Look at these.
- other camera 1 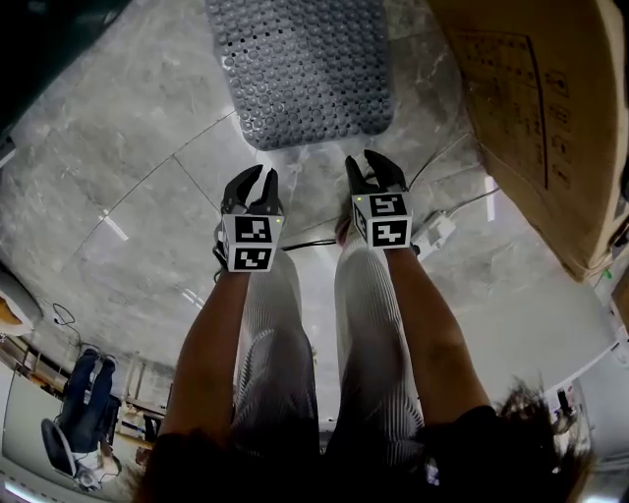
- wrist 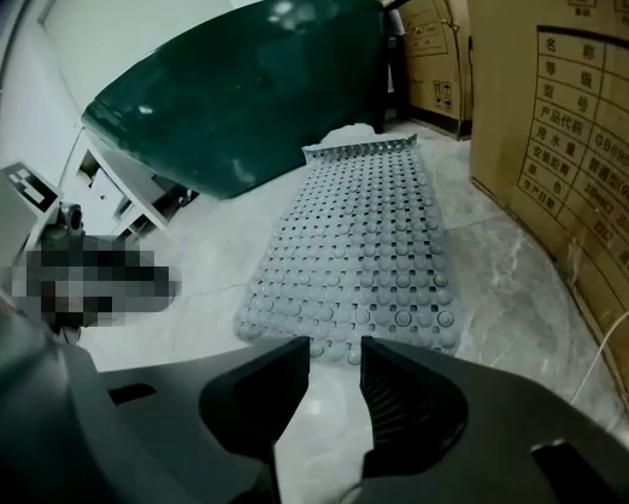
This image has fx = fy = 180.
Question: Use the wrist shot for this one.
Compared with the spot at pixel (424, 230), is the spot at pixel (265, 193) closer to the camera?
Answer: no

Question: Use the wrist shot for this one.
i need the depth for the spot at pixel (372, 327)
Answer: 22.0 cm

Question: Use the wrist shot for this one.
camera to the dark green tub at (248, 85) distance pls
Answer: 39.3 cm

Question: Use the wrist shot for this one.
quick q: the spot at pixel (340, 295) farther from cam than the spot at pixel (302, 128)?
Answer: no

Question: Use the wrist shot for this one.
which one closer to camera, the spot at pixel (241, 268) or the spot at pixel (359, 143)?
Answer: the spot at pixel (241, 268)

